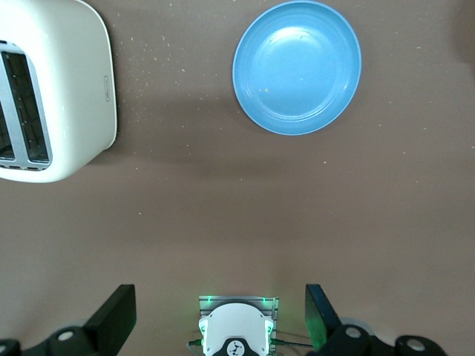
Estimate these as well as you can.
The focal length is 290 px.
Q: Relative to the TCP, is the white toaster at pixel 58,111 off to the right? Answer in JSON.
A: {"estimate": false}
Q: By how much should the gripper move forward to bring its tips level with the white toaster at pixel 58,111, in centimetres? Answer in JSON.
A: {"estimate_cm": 17.9}
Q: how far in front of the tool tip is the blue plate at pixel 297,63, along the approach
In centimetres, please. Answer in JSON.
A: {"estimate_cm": 30.8}
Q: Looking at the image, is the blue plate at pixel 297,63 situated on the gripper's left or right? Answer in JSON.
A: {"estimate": "right"}
